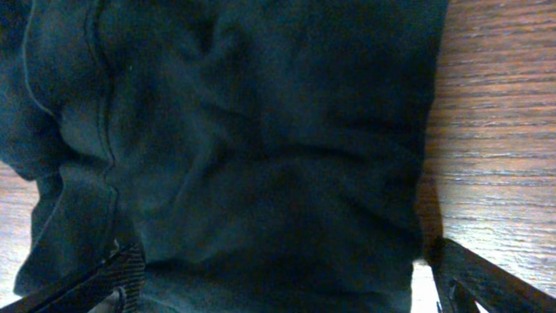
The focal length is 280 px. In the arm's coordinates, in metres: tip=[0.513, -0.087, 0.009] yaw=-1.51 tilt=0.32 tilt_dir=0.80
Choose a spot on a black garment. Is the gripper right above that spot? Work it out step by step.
Black garment: pixel (213, 120)
Spot straight below the gripper: (274, 259)
Offset right in the picture ≈ -0.022 m
Offset up in the picture ≈ 0.046 m
Picture right, in the arm's axes = (cos(yaw), sin(yaw)) = (cos(-1.51), sin(-1.51)) = (0.061, -0.998)
Picture up, in the arm's axes = (-sin(yaw), cos(yaw)) = (0.998, 0.061)
Move = offset right × picture right + offset up × picture up = -0.022 × (0.061, -0.998) + 0.046 × (0.998, 0.061) = (0.045, 0.025) m
Target = tip + move = (0.513, -0.087) + (0.045, 0.025) = (0.558, -0.062) m
Length of the move = √(0.045² + 0.025²) = 0.051 m
Lined up (within 0.02 m)? 0.051 ≥ 0.02, so no
